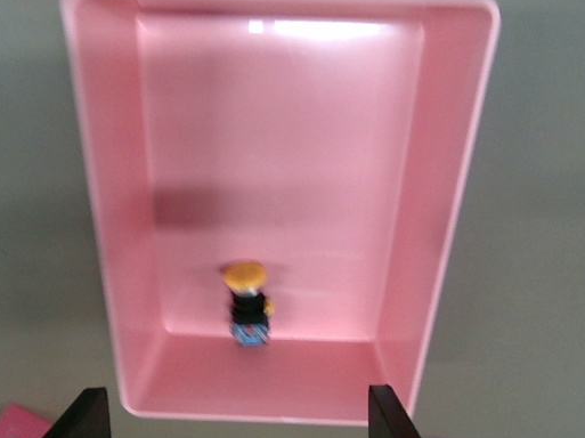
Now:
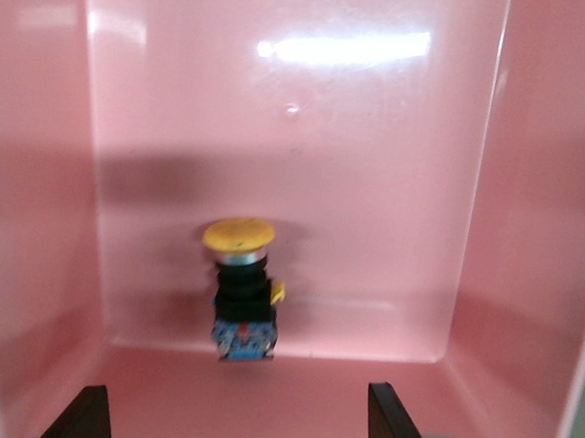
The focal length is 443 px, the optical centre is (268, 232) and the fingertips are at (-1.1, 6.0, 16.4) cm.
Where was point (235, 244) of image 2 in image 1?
[242, 284]
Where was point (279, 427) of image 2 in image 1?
[272, 384]
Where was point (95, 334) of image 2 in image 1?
[159, 328]
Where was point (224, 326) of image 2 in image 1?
[236, 326]
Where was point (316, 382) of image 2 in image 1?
[296, 356]
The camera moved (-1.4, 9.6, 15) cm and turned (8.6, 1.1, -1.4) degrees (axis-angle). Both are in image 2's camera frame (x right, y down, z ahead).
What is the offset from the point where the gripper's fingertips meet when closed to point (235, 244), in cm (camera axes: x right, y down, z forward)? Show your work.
In image 1: (242, 284)
Lens distortion: small
With the camera's turn undone = (242, 284) rotated by (-8.6, -1.1, 1.4) degrees = (230, 352)
Disparity in y = 352 - 244 = 108 px
Pixels from centre = 352 - 232 = 120 px
Depth = (focal length · move down - pixels from centre · move ahead) / disparity = (443 · 9.6 - 120 · 15) / 108 = (4252.8 - 1800) / 108 = 2452.8 / 108 = 22.7 cm
Right of the camera = (x - centre x) · depth / focal length = (235 - 268) · 22.7 / 443 = -1.7 cm
Down from the camera = (y - centre y) · depth / focal length = (244 - 232) · 22.7 / 443 = 0.6 cm
From the fingertips = (right, down, depth) - fingertips = (-1.7, 0.6, 22.7) - (-1.1, 6.0, 16.4) = (-0.6, -5.4, 6.3) cm
Would closing now pinch that exact spot? no
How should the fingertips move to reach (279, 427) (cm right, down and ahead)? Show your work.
In image 1: (272, 384)
Lens distortion: small
With the camera's turn undone = (272, 384) rotated by (-8.6, -1.1, 1.4) degrees = (259, 463)
Disparity in y = 463 - 427 = 36 px
Pixels from centre = 463 - 232 = 231 px
Depth = (focal length · move down - pixels from centre · move ahead) / disparity = (443 · 9.6 - 231 · 15) / 36 = (4252.8 - 3465) / 36 = 787.8 / 36 = 21.9 cm
Right of the camera = (x - centre x) · depth / focal length = (279 - 268) · 21.9 / 443 = 0.5 cm
Down from the camera = (y - centre y) · depth / focal length = (427 - 232) · 21.9 / 443 = 9.6 cm
From the fingertips = (right, down, depth) - fingertips = (0.5, 9.6, 21.9) - (-1.1, 6.0, 16.4) = (1.6, 3.6, 5.5) cm
Would closing now pinch that exact spot? no
